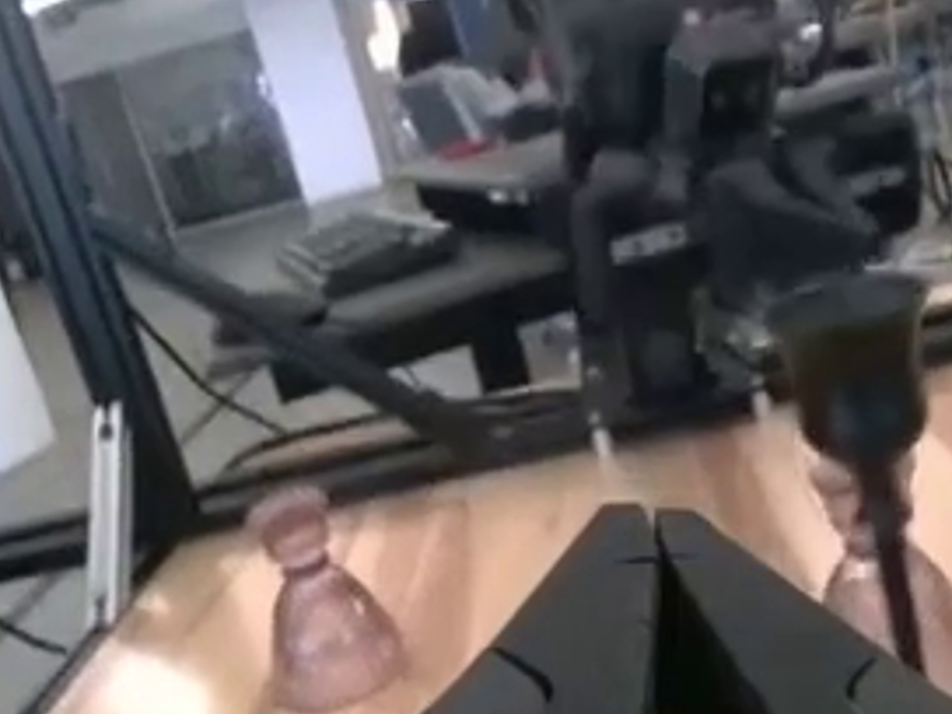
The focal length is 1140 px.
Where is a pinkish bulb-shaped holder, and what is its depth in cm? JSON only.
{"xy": [337, 638], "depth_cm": 53.0}
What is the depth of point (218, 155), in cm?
427.6
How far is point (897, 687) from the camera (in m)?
0.07
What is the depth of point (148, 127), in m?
4.25
